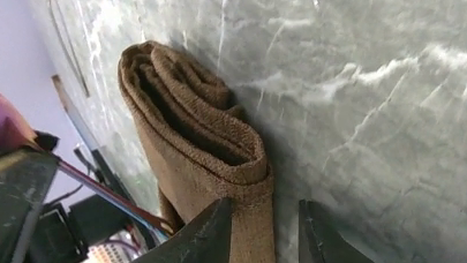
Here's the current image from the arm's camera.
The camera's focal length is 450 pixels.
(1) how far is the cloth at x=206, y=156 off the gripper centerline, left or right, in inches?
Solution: Just about 0.8 inches to the left.
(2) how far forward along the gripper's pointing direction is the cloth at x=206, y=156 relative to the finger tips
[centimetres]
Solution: The cloth at x=206, y=156: 1.7 centimetres.
